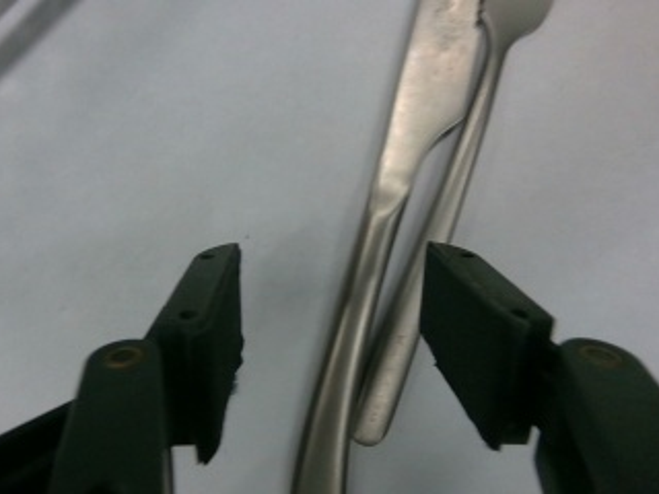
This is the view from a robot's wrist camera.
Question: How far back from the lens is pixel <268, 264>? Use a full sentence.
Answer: Pixel <268, 264> sits 135 millimeters from the camera.

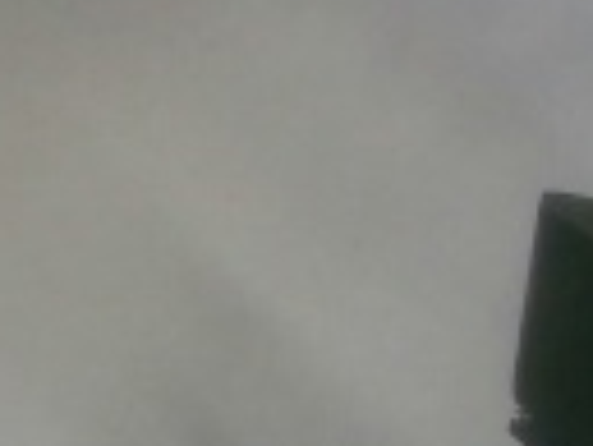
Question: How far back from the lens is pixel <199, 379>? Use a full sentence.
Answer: Pixel <199, 379> sits 175 millimeters from the camera.

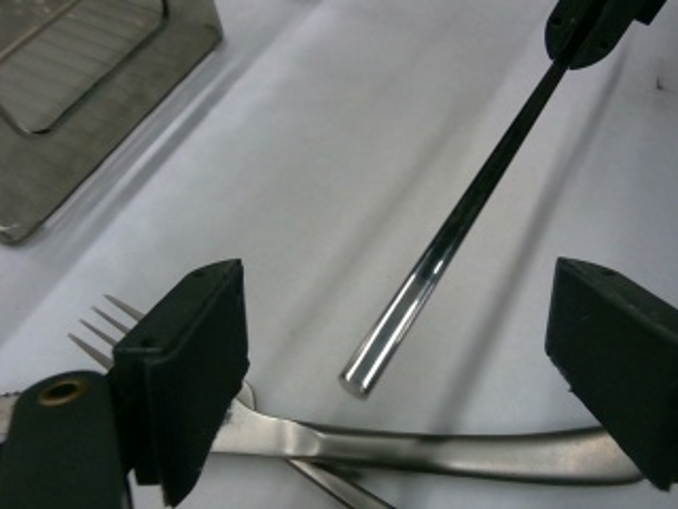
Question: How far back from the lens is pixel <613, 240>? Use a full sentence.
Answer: Pixel <613, 240> sits 181 millimeters from the camera.

